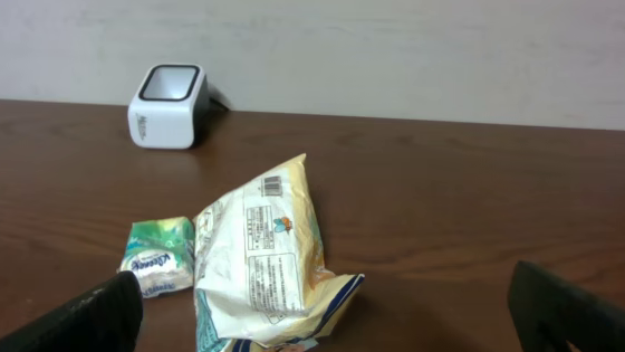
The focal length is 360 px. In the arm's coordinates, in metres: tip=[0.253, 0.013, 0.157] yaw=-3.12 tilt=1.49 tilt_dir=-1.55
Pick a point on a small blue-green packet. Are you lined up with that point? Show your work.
Small blue-green packet: pixel (157, 258)
Spot straight below the gripper: below the picture
Gap right in the picture ≈ -0.121 m
Gap up in the picture ≈ 0.141 m
Picture right, in the arm's axes = (cos(yaw), sin(yaw)) = (cos(-3.12), sin(-3.12)) = (-1.000, -0.022)
Picture up, in the arm's axes = (-sin(yaw), cos(yaw)) = (0.022, -1.000)
Move = gap right · picture right + gap up · picture up = -0.121 · (-1.000, -0.022) + 0.141 · (0.022, -1.000) = (0.124, -0.138) m
Goal = tip + move = (0.253, 0.013) + (0.124, -0.138) = (0.377, -0.125) m
Distance to move = √(0.124² + (-0.138)²) = 0.186 m
Lined up (within 0.02 m)? 0.186 ≥ 0.02, so no
